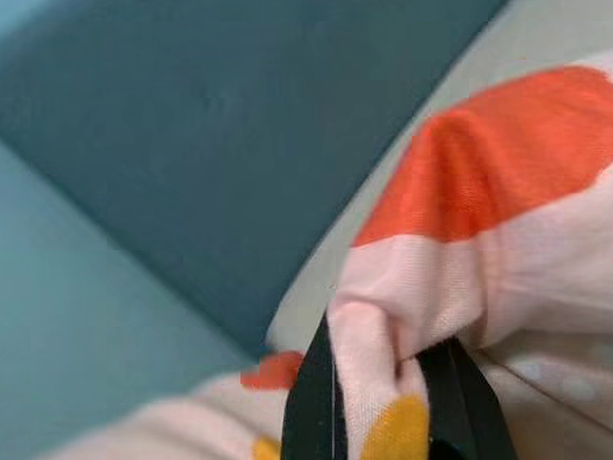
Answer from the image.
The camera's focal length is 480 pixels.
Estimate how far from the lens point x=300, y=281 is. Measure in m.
Approximately 0.770 m.
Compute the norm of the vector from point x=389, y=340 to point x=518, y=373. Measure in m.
I get 0.059 m.
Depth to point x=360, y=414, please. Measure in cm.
The camera is 6.6 cm from point x=360, y=414.
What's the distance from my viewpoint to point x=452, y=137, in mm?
79 mm or so.
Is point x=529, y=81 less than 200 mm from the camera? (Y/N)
Y
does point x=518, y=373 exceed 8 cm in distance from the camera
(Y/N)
Y
